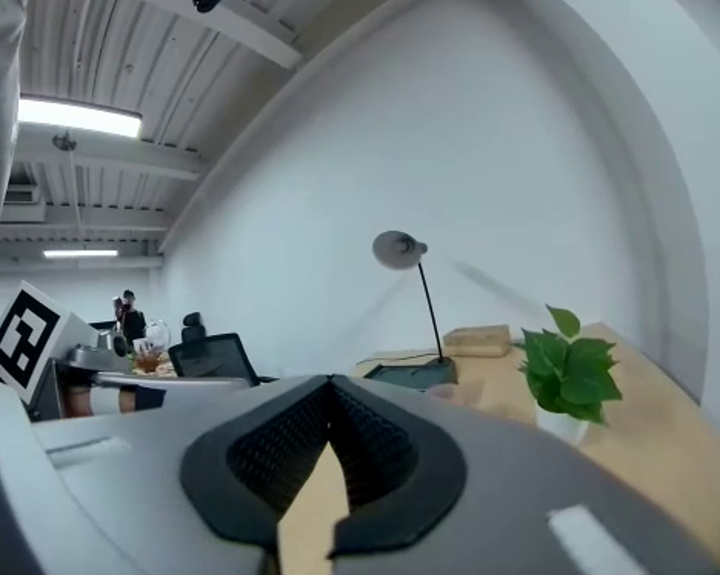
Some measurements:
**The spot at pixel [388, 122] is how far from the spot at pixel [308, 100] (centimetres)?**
70 cm

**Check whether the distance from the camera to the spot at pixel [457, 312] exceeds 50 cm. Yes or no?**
yes

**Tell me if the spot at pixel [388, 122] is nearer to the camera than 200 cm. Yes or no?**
yes

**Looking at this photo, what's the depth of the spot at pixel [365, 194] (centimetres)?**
115 cm

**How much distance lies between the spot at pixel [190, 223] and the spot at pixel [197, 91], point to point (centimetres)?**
174 cm

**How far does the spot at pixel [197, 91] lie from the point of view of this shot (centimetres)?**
127 cm

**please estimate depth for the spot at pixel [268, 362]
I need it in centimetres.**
176 cm

